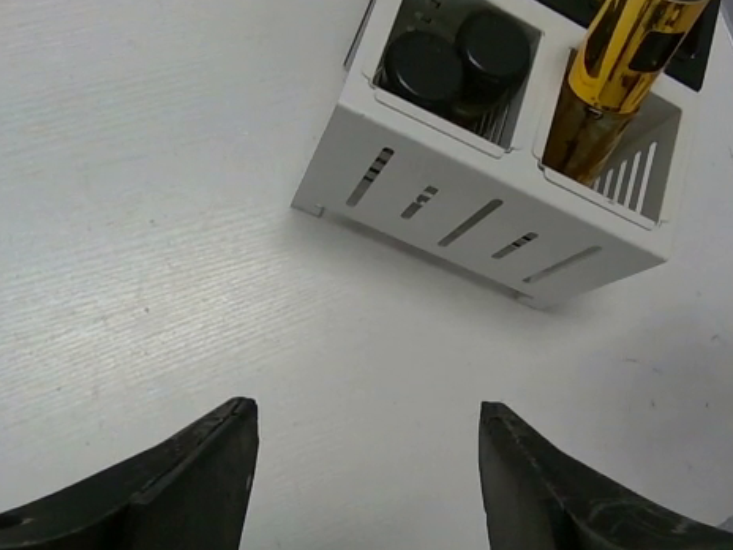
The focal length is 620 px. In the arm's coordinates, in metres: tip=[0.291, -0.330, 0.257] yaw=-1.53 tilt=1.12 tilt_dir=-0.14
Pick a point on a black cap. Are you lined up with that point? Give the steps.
Black cap: at (422, 67)
Where the gripper would land if lowered vertically: (245, 444)
Offset right in the picture ≈ 0.057 m
Offset up in the picture ≈ 0.173 m
Picture right, in the arm's axes = (cos(yaw), sin(yaw)) = (cos(-1.53), sin(-1.53)) = (0.041, -0.999)
Picture up, in the arm's axes = (-sin(yaw), cos(yaw)) = (0.999, 0.041)
Move = offset right · picture right + offset up · picture up = 0.057 · (0.041, -0.999) + 0.173 · (0.999, 0.041) = (0.175, -0.050) m
New position = tip + move = (0.291, -0.330) + (0.175, -0.050) = (0.466, -0.380) m
Length of the move = √(0.175² + (-0.050)²) = 0.182 m
Lined up (within 0.02 m)? 0.182 ≥ 0.02, so no
